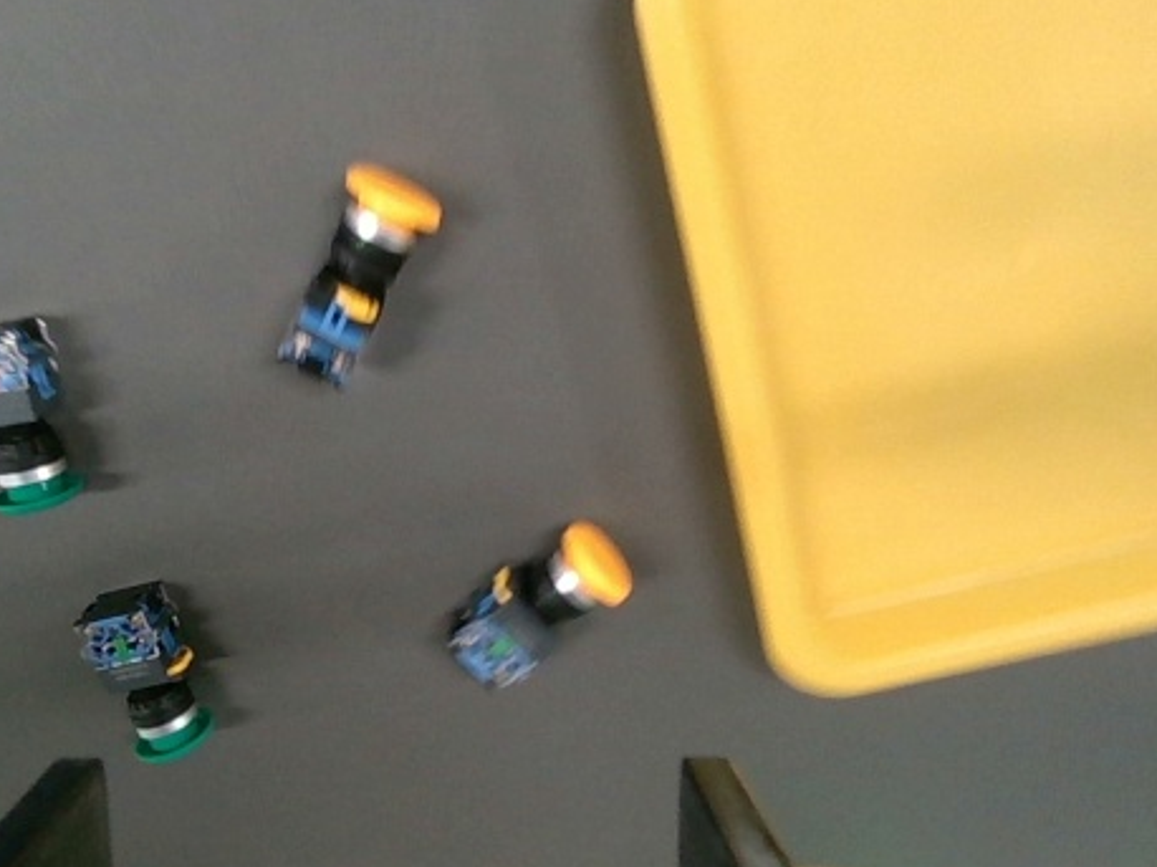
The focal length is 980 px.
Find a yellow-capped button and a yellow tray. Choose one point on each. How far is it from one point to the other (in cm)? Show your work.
Yellow-capped button: pixel (395, 198), depth ≈ 35.9 cm
Yellow tray: pixel (946, 59), depth ≈ 35.6 cm
Offset across the image ≈ 20.9 cm
Depth offset = 35.9 - 35.6 = 0.3 cm
Total distance = sqrt(offset across the image^2 + depth offset^2) = sqrt(20.9^2 + 0.3^2) = 20.9 cm
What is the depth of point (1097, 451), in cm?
41.3
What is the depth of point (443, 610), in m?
0.45
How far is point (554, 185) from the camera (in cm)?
38.0
